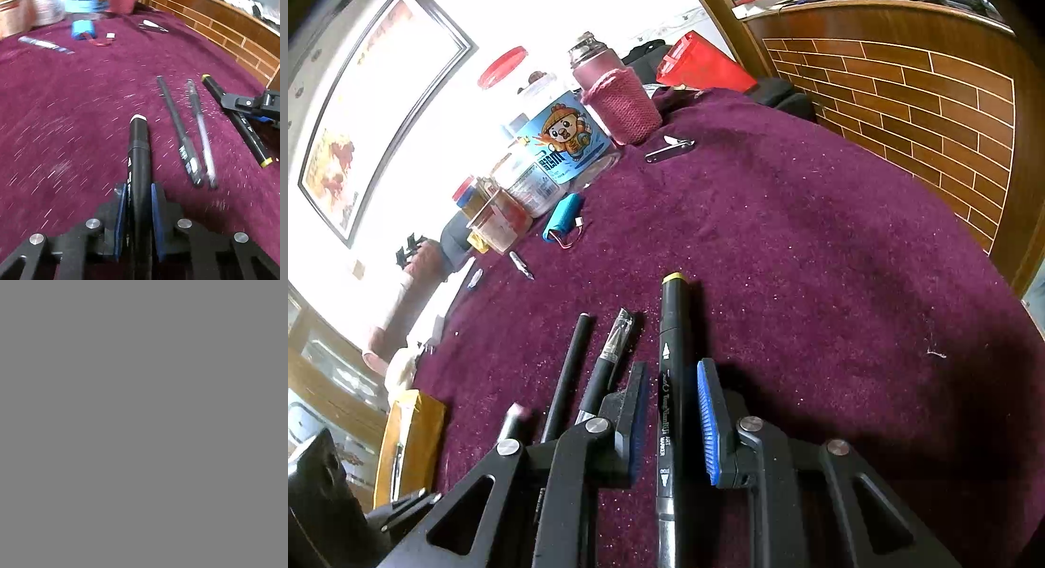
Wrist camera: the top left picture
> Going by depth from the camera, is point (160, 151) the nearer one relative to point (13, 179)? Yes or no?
no
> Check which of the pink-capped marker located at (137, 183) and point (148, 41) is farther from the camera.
It's point (148, 41).
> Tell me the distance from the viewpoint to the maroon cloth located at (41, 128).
15.2 cm from the camera.
